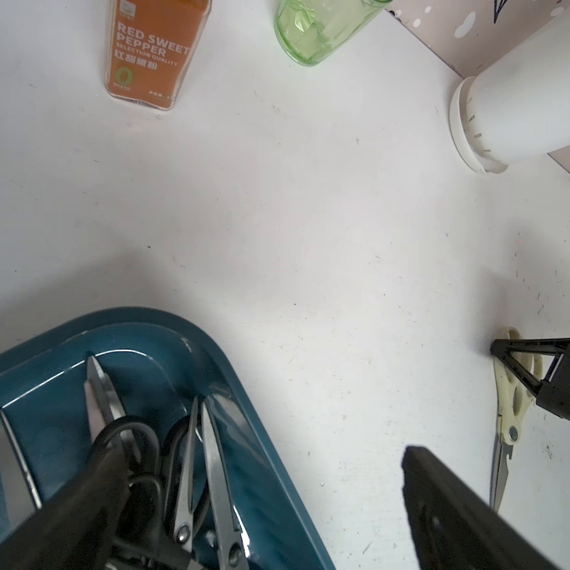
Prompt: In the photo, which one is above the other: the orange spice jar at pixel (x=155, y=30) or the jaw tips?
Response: the orange spice jar at pixel (x=155, y=30)

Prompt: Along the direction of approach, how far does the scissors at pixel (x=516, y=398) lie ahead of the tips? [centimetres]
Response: 21.2

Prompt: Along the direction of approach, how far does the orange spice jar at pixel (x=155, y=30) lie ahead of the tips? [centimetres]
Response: 13.0

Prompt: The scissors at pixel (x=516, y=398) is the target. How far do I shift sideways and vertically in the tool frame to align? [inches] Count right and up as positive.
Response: [+11.6, -7.8]

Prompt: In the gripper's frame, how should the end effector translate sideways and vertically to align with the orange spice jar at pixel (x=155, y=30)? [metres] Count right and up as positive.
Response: [-0.054, +0.119]

